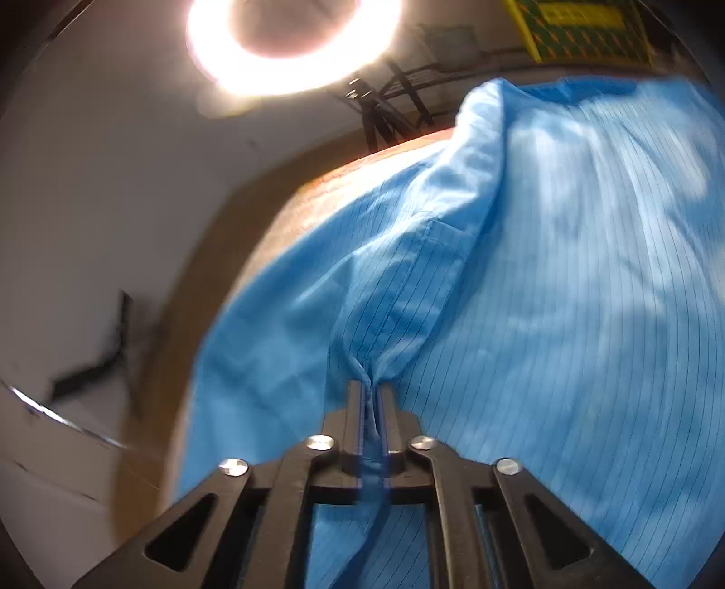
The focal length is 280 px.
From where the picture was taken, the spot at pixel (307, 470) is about 6 cm away.
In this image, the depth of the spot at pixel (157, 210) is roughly 167 cm.
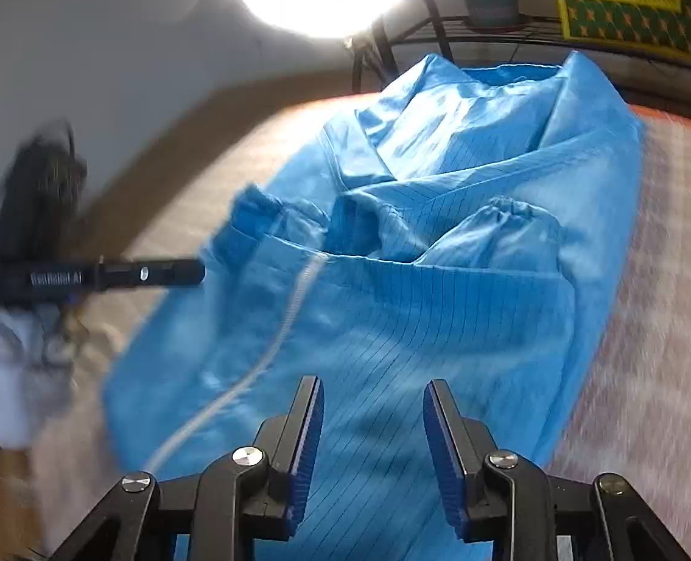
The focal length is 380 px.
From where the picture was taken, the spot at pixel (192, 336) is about 26 cm away.
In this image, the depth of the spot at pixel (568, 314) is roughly 13 cm.
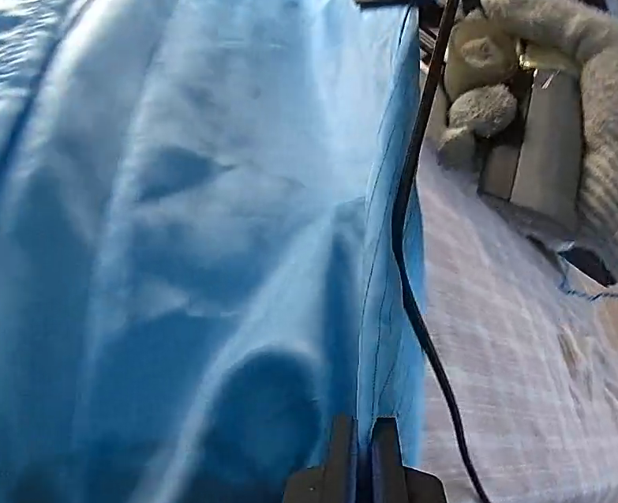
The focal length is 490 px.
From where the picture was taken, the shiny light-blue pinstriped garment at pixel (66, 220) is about 17 cm away.
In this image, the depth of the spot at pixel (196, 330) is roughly 17 cm.
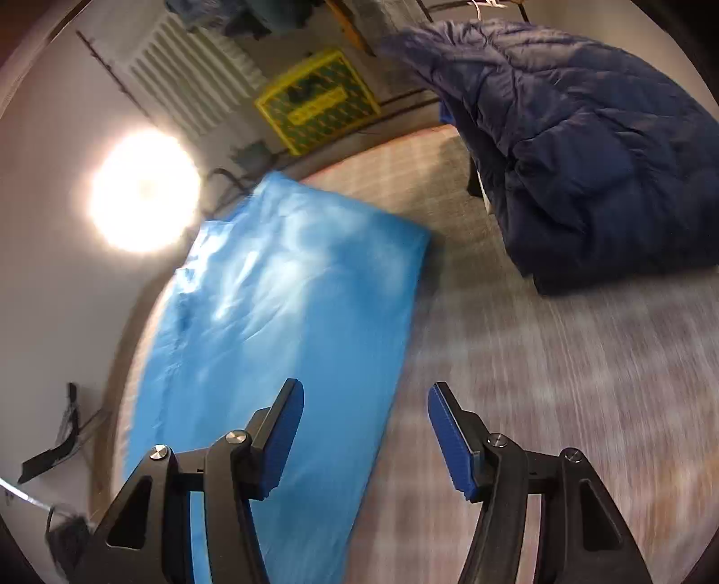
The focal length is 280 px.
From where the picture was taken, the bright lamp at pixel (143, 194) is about 53 cm away.
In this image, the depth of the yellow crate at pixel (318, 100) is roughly 69 cm.
